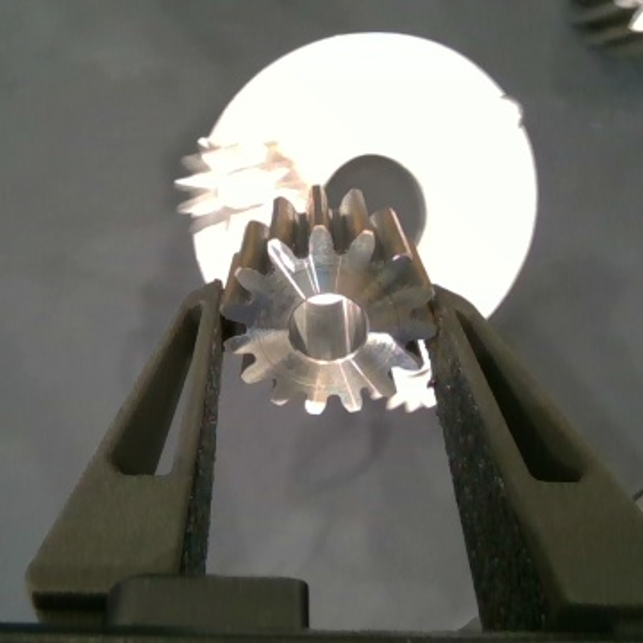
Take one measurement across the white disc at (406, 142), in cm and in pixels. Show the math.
Actual span ≈ 12.7 cm
Opposite edges: (277, 61), (533, 223)
Span in the image = sqrt((533 - 277)^2 + (223 - 61)^2) = 303 px
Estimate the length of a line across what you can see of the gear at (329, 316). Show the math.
Actual span ≈ 4.3 cm
Opposite edges: (278, 201), (362, 390)
Span in the image = sqrt((362 - 278)^2 + (390 - 201)^2) = 207 px
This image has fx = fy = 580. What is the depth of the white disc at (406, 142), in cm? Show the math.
Distance from the camera = focal length * actual span / span in the image = 580 * 12.7 / 303 = 24.3 cm
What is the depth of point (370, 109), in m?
0.23
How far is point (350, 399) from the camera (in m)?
0.12
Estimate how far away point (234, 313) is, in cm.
11.0
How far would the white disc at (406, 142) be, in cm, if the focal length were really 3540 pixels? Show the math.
Distance from the camera = focal length * actual span / span in the image = 3540 * 12.7 / 303 = 148.4 cm
